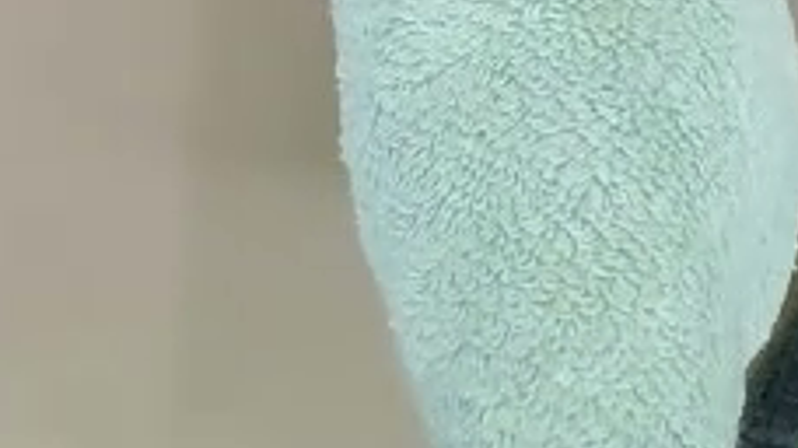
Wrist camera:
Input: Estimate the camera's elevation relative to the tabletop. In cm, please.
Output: ~27.5 cm
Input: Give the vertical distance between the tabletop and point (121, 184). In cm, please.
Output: ~0.0 cm
